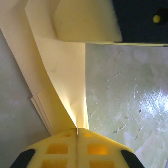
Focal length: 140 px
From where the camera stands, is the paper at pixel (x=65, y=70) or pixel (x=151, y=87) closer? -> paper at pixel (x=65, y=70)
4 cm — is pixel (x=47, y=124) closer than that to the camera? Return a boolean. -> False
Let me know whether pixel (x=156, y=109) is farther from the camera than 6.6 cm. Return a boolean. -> True
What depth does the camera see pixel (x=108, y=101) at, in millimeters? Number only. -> 119
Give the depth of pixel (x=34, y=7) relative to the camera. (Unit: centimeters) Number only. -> 8.0
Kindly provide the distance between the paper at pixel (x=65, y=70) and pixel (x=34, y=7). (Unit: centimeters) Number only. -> 4.2
